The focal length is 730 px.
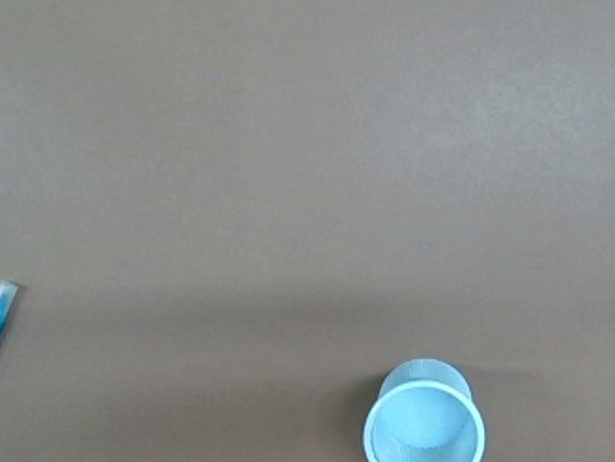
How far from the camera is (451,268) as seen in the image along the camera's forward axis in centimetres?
60.7

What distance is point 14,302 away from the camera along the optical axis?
666 mm

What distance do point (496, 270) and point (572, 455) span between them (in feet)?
0.587

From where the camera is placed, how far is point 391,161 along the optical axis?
2.003ft

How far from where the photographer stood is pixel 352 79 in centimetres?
61.2

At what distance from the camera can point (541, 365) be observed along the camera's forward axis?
23.58 inches

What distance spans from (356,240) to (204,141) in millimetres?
152

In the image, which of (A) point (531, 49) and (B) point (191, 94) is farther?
(B) point (191, 94)

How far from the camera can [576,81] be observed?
58.4 cm

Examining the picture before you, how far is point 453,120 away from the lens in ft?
1.973

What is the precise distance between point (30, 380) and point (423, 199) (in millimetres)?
383

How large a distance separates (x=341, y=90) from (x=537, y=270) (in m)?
0.223

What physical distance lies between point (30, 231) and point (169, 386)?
0.178m

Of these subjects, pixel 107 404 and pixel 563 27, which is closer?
pixel 563 27

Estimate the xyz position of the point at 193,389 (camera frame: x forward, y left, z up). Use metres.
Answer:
(0.646, 0.099, -0.141)

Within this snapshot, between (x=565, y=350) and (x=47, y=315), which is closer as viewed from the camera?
(x=565, y=350)

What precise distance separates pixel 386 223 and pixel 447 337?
0.111 meters

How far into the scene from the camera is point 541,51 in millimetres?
588

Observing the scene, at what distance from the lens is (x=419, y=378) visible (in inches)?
21.03

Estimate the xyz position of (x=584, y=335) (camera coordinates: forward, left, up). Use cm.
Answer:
(59.3, -23.7, -8.9)

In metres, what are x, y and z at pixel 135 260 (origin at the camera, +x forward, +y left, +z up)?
(0.647, 0.146, -0.027)
